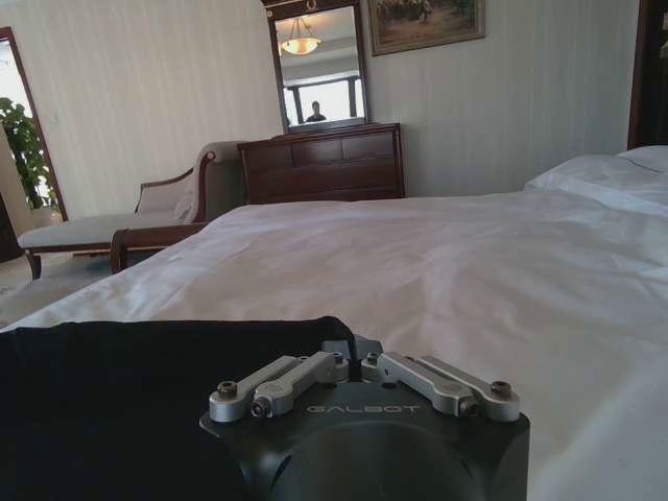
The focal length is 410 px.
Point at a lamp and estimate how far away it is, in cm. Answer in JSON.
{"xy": [300, 46], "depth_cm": 306.9}
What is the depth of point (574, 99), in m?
2.839
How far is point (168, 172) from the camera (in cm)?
362.8
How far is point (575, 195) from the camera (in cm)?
104.3
